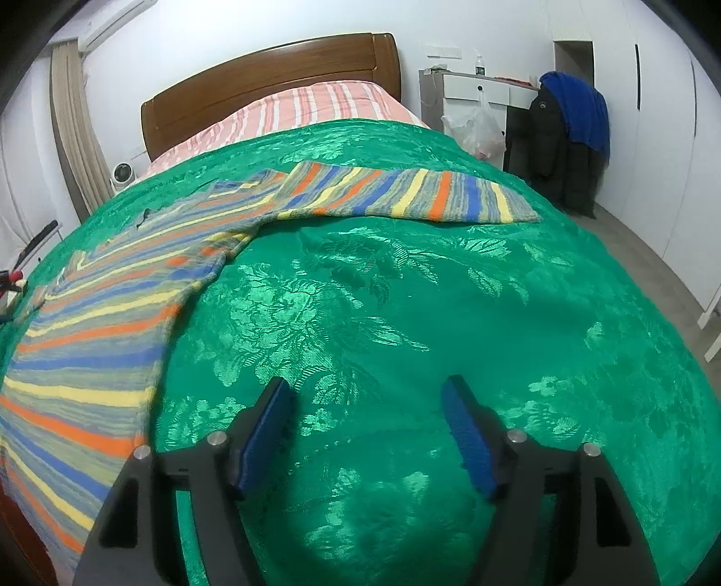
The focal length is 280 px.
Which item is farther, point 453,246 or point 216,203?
point 216,203

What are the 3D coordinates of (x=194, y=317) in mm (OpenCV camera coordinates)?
(-105, 4, 149)

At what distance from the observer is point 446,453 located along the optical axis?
89 millimetres

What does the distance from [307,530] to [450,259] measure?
15.2 cm

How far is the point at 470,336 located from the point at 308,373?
0.077 metres

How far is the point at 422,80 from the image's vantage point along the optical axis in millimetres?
1271

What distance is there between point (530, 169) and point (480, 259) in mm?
1647

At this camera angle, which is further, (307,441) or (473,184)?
(473,184)

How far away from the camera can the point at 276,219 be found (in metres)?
0.221

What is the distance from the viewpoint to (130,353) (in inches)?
4.92

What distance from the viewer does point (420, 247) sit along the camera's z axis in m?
0.167

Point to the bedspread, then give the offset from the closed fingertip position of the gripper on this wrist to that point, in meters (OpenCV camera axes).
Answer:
(405, 293), offset (0.021, -0.046, 0.020)

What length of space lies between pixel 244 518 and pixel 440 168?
1.157 ft

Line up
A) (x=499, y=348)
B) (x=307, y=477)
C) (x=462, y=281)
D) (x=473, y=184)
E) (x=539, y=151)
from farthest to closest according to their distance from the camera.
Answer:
(x=539, y=151), (x=473, y=184), (x=462, y=281), (x=499, y=348), (x=307, y=477)

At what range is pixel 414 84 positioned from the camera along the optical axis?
1323mm

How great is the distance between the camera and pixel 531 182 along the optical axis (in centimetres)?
129.1

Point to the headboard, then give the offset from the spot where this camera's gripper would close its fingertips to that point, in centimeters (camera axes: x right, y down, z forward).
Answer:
[270, 85], offset (-57.7, -140.8, 107.2)

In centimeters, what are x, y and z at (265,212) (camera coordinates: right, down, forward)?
(-9.3, -9.1, 23.6)

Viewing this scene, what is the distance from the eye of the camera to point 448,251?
16.2 cm
